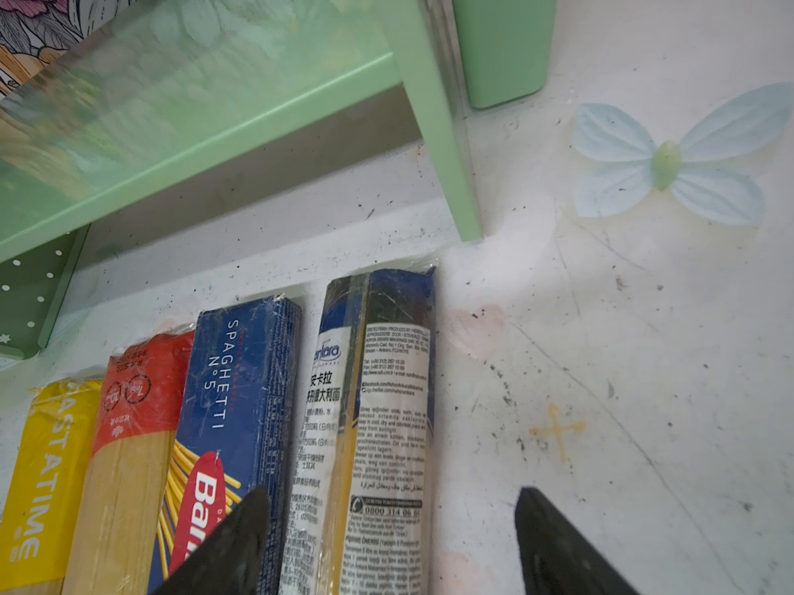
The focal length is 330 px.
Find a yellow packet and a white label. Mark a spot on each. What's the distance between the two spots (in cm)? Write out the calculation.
Yellow packet: pixel (31, 552), depth ≈ 23.6 cm
White label: pixel (383, 527), depth ≈ 15.2 cm
Offset in the image plane ≈ 26.2 cm
Depth offset = 23.6 - 15.2 = 8.4 cm
Distance = sqrt(offset in the image plane^2 + depth offset^2) = sqrt(26.2^2 + 8.4^2) = 27.5 cm
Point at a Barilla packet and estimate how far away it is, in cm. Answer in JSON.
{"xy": [230, 450], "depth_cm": 19.9}
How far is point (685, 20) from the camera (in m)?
0.212
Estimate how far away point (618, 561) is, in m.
0.142
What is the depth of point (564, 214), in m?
0.200
